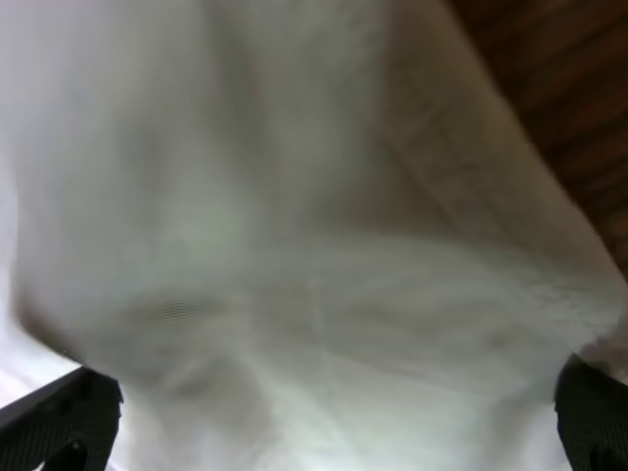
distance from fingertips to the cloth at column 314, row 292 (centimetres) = 2.1
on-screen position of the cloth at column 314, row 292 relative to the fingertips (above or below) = above
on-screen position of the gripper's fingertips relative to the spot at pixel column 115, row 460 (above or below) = above
